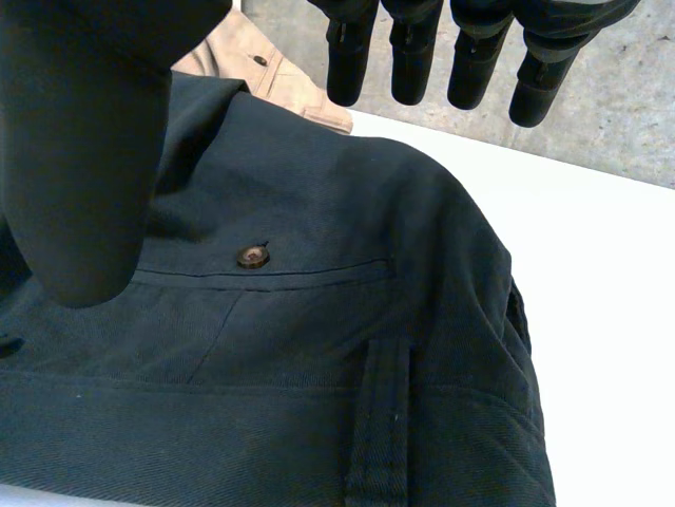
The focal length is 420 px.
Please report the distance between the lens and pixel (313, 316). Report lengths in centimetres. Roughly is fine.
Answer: 17
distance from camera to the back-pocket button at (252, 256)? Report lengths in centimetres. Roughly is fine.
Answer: 20
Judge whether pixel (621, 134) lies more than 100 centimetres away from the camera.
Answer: No.
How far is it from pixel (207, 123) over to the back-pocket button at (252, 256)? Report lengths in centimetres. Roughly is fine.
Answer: 11
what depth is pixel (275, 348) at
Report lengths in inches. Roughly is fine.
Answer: 6
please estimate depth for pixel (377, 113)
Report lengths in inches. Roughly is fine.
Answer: 29
